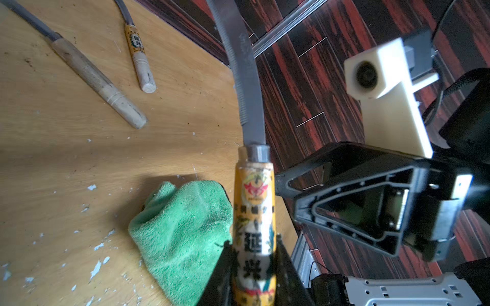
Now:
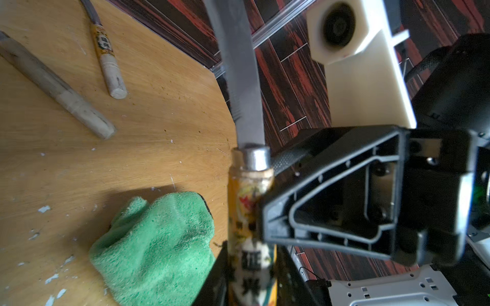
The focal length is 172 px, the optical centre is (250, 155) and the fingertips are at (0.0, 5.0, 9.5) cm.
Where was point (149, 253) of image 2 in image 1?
[178, 231]
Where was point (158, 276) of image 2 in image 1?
[185, 253]
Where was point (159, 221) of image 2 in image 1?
[186, 204]
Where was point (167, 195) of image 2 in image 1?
[191, 182]
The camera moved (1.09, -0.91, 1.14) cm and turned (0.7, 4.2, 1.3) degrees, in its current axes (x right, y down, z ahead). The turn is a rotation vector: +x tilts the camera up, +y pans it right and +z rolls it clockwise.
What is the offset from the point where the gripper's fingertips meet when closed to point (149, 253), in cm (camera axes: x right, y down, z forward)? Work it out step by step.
Match in image 1: (178, 231)
Lens distortion: small
Without the rotation = (178, 231) rotated by (-0.7, -4.2, -1.3) degrees = (164, 238)
Parallax in x = 164 - 149 = 15 px
Pixels from centre = 164 - 250 = -86 px
Depth = (focal length * move right - pixels from centre * move ahead) / parallax = (172 * 1.09 - (-86) * 1.14) / 15 = (187.48 - (-98.04)) / 15 = 285.52 / 15 = 19.0 cm
Right of the camera ≈ -11.2 cm
Down from the camera ≈ 10.2 cm
From the fingertips = (right, down, depth) - fingertips = (-11.2, 10.2, 19.0) - (0.0, 5.0, 9.5) = (-11.2, 5.2, 9.5) cm
If I closed now, would that point be between the fingertips? no
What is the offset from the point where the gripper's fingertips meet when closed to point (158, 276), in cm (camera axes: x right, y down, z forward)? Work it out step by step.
Match in image 1: (185, 253)
Lens distortion: small, but non-square pixels can throw off triangulation
Depth by eye ≈ 19.0 cm
Right of the camera ≈ -10.3 cm
Down from the camera ≈ 12.6 cm
From the fingertips = (right, down, depth) - fingertips = (-10.3, 12.6, 19.0) - (0.0, 5.0, 9.5) = (-10.3, 7.6, 9.5) cm
If I closed now, would that point be between the fingertips? no
